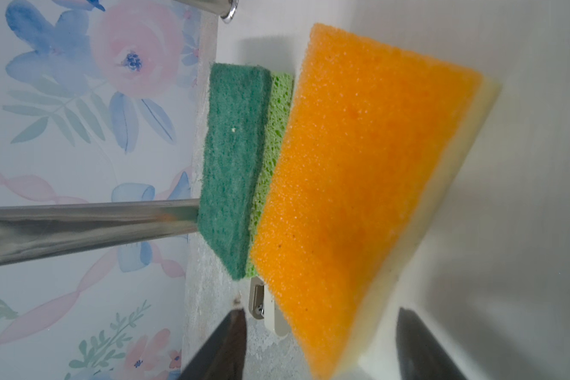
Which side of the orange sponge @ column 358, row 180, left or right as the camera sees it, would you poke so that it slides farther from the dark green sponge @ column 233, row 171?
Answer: Left
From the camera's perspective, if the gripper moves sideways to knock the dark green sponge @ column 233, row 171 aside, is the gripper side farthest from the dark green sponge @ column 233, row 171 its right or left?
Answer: Right
